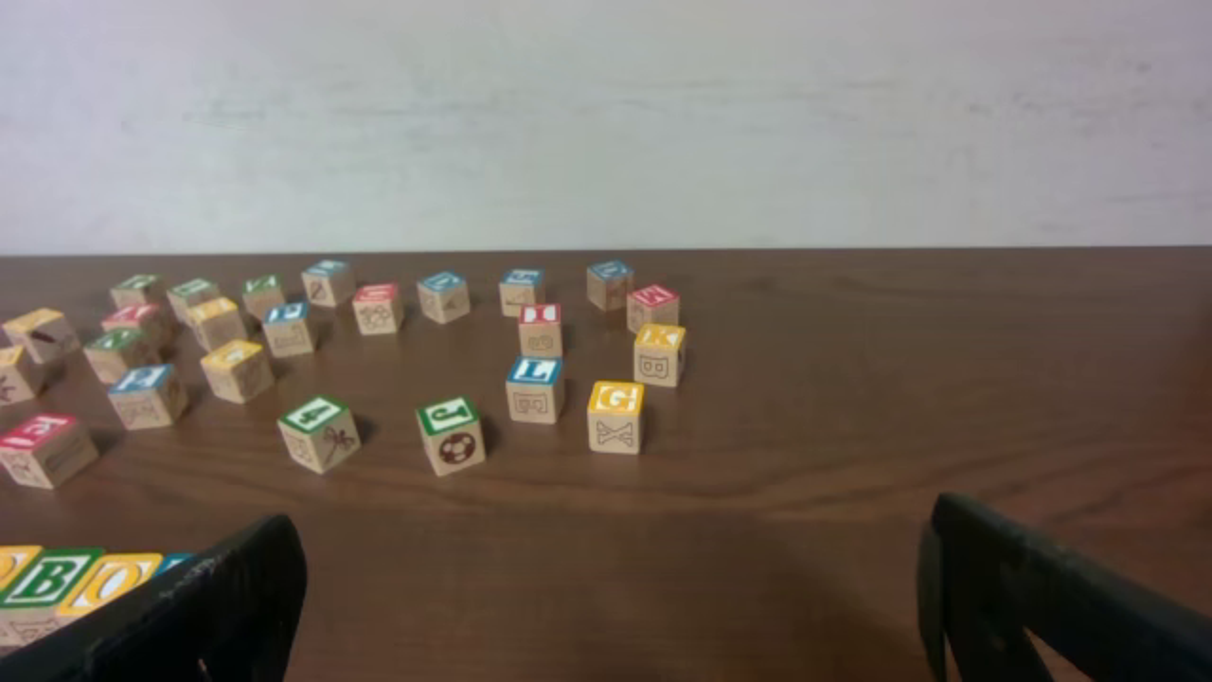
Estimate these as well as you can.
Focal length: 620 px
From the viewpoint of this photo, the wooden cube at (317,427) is 0.345 metres away.
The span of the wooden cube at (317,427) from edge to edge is 0.040 metres.
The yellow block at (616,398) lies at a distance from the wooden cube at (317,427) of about 0.170 metres.
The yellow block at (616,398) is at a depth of 0.356 metres.
